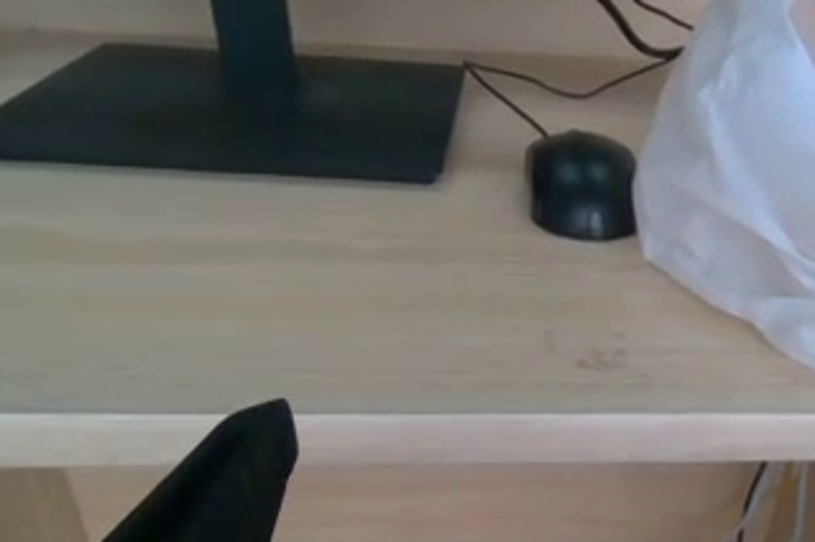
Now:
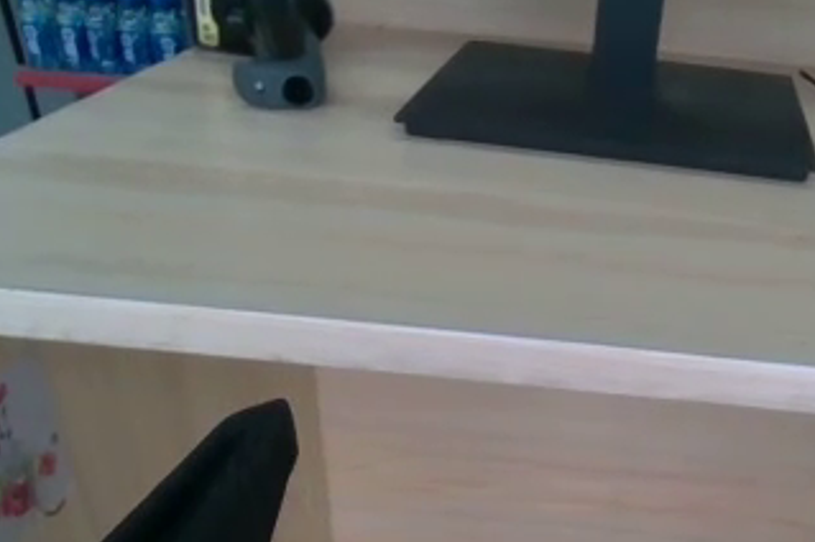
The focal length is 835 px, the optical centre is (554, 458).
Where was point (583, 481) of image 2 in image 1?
[360, 499]
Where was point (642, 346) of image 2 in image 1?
[121, 404]
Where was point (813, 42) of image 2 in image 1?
[507, 27]
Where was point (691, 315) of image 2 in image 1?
[205, 358]
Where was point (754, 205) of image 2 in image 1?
[362, 216]
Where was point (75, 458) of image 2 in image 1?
out of view
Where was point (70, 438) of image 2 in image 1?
out of view
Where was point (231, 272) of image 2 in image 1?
out of view
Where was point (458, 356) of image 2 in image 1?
out of view
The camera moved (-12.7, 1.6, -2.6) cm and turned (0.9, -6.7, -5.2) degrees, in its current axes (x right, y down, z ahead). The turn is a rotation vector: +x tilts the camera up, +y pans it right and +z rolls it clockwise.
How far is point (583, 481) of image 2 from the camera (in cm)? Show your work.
Match in image 1: (360, 499)
Lens distortion: small
Without the rotation = (360, 499) rotated by (-0.9, 6.7, 5.2) degrees = (457, 498)
Disparity in x = 457 − 583 = -126 px
Pixels from centre = 457 − 554 = -97 px
Depth = (focal length × move right − pixels from centre × move ahead) ÷ disparity = (835 × (-12.7) − (-97) × (-2.6)) ÷ (-126) = (-10604.5 − 252.2) ÷ (-126) = -10856.7 ÷ (-126) = 86.2 cm
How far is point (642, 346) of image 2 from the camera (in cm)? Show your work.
Match in image 1: (121, 404)
Lens distortion: small
Without the rotation = (121, 404) rotated by (-0.9, 6.7, 5.2) degrees = (244, 387)
Disparity in x = 244 − 642 = -398 px
Pixels from centre = 244 − 554 = -310 px
Depth = (focal length × move right − pixels from centre × move ahead) ÷ disparity = (835 × (-12.7) − (-310) × (-2.6)) ÷ (-398) = (-10604.5 − 806) ÷ (-398) = -11410.5 ÷ (-398) = 28.7 cm
